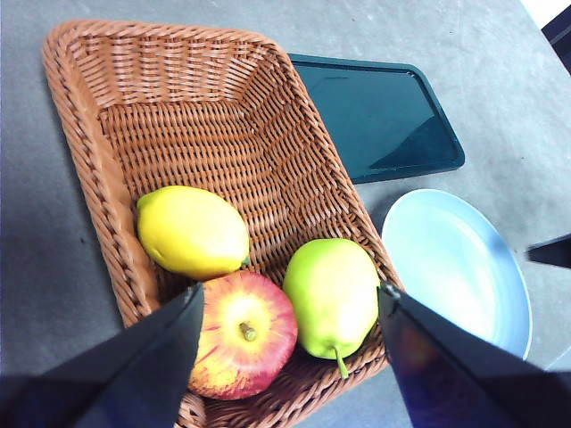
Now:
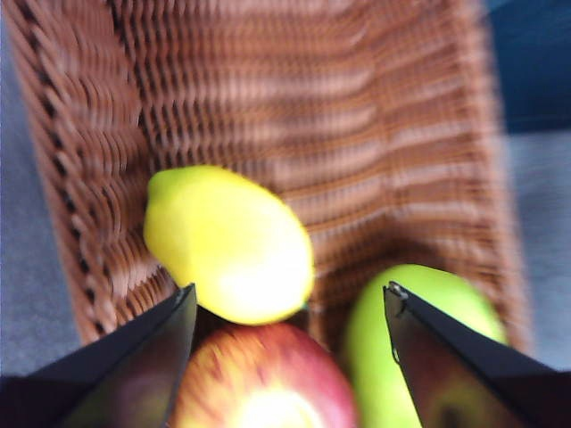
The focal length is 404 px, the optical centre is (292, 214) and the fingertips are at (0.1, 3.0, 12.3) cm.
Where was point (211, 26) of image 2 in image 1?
[161, 129]
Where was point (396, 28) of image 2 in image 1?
[273, 120]
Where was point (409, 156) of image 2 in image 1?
[300, 186]
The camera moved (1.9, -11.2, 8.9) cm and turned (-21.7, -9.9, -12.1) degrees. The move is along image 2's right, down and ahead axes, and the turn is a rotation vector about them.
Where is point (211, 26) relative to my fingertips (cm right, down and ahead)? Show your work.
Match in image 1: (161, 129)
Lens distortion: small
Corrected for the turn = (161, 129) rotated by (21.7, 9.9, 12.1) degrees = (259, -70)
Parallax in y = -70 - 26 = -96 px
Pixels from centre = -70 - 214 = -284 px
Depth = (focal length * move down - pixels from centre * move ahead) / parallax = (404 * (-11.2) - (-284) * 8.9) / (-96) = (-4524.8 - (-2527.6)) / (-96) = -1997.2 / (-96) = 20.8 cm
Right of the camera = (x - centre x) * depth / focal length = (211 - 292) * 20.8 / 404 = -4.2 cm
Down from the camera = (y - centre y) * depth / focal length = (26 - 214) * 20.8 / 404 = -9.7 cm
From the fingertips = (right, down, depth) - fingertips = (-4.2, -9.7, 20.8) - (0.1, 3.0, 12.3) = (-4.3, -12.7, 8.5) cm
If I closed now, would that point be between the fingertips? no
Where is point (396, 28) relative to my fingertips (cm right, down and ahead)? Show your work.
Match in image 1: (273, 120)
Lens distortion: small
Corrected for the turn = (273, 120) rotated by (21.7, 9.9, 12.1) degrees = (389, -63)
Parallax in y = -63 - 28 = -91 px
Pixels from centre = -63 - 214 = -277 px
Depth = (focal length * move down - pixels from centre * move ahead) / parallax = (404 * (-11.2) - (-277) * 8.9) / (-91) = (-4524.8 - (-2465.3)) / (-91) = -2059.5 / (-91) = 22.6 cm
Right of the camera = (x - centre x) * depth / focal length = (396 - 292) * 22.6 / 404 = 5.8 cm
Down from the camera = (y - centre y) * depth / focal length = (28 - 214) * 22.6 / 404 = -10.4 cm
From the fingertips = (right, down, depth) - fingertips = (5.8, -10.4, 22.6) - (0.1, 3.0, 12.3) = (5.7, -13.4, 10.3) cm
If I closed now, would that point be between the fingertips? no
